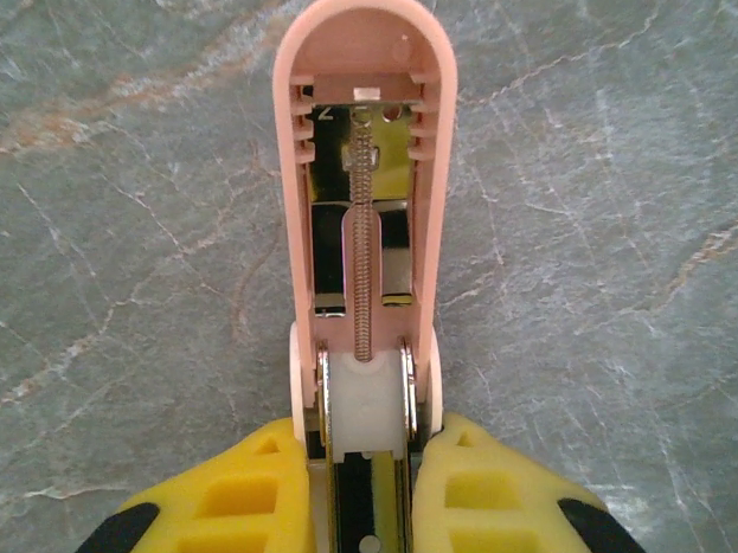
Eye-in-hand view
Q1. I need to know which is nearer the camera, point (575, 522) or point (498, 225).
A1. Point (575, 522), I think.

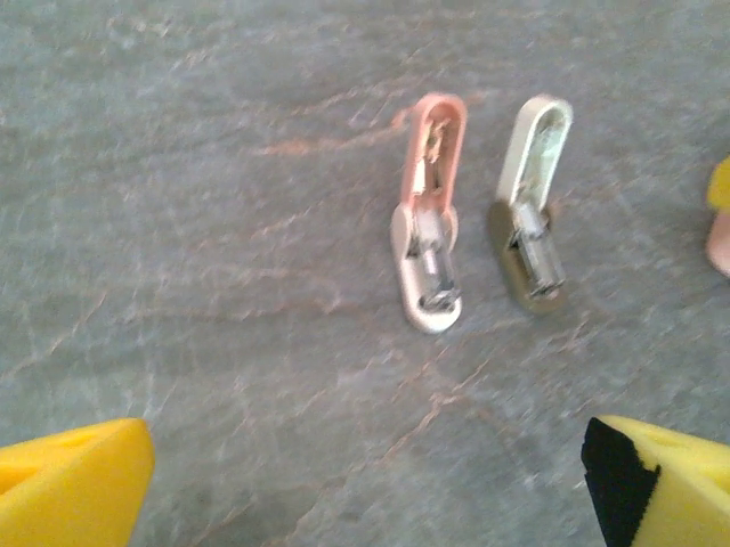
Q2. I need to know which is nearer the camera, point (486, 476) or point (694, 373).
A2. Point (486, 476), I think.

